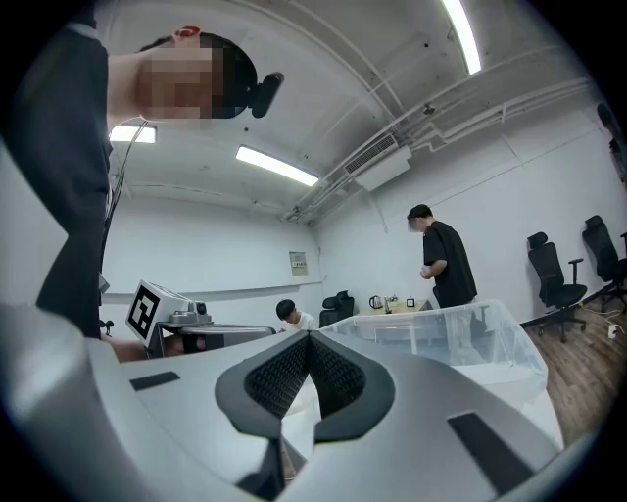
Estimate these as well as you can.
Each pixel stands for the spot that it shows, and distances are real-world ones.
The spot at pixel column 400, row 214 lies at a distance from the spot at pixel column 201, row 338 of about 9.3 feet.
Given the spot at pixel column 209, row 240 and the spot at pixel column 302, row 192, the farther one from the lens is the spot at pixel column 302, row 192.
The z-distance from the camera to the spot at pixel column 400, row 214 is 7.5 feet.
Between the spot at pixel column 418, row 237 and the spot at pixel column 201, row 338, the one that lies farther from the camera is the spot at pixel column 418, row 237.
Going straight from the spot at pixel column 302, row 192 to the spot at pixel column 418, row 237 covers 7.5 feet.
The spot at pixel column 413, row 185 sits 6.8 feet from the camera.
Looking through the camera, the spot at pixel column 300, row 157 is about 7.1 feet away.
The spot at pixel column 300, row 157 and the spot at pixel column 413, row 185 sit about 6.4 feet from each other.
